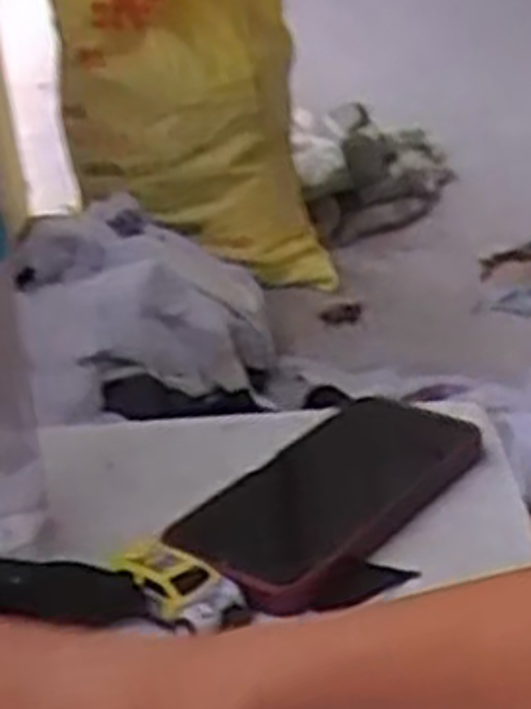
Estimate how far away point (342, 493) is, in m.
0.586
